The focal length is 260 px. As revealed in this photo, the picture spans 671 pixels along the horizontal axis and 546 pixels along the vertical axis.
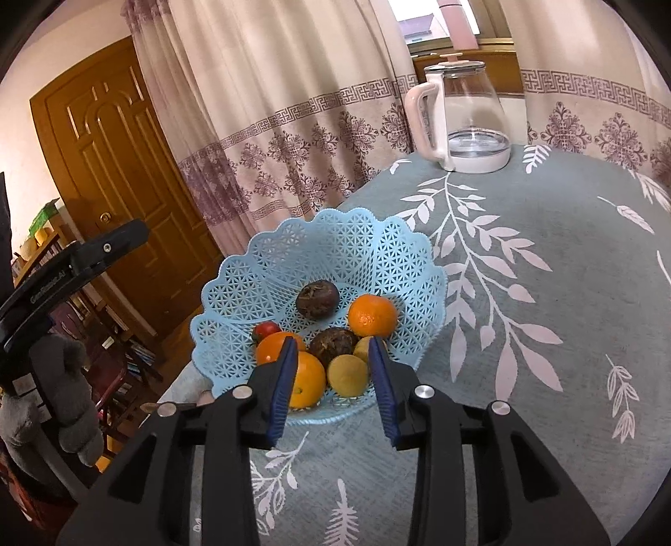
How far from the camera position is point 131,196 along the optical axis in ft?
3.94

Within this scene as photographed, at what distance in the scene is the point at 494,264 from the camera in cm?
21.9

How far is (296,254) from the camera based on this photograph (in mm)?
284

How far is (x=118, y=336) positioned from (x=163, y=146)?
48.19 inches

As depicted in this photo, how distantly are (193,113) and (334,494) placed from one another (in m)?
1.56

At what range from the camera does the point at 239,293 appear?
257mm

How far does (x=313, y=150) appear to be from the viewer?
77.7cm

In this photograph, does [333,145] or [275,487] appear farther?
[333,145]

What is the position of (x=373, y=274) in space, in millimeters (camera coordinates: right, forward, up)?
(39, 254, 3)

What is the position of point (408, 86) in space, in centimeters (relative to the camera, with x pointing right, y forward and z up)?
(18.5, 49.0, 46.8)

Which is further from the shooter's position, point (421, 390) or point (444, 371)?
point (444, 371)

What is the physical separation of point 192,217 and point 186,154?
501 mm

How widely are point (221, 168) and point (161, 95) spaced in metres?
0.60

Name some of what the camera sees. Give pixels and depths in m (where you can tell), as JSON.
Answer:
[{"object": "small tomato", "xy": [265, 330]}, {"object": "mandarin", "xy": [372, 316], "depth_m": 0.190}, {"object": "light blue lattice basket", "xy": [336, 240], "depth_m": 0.278}, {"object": "glass kettle", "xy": [466, 109]}]

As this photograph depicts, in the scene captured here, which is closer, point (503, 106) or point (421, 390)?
point (421, 390)

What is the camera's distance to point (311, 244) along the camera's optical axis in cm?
28.4

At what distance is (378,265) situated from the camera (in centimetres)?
25.2

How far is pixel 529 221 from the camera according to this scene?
238 mm
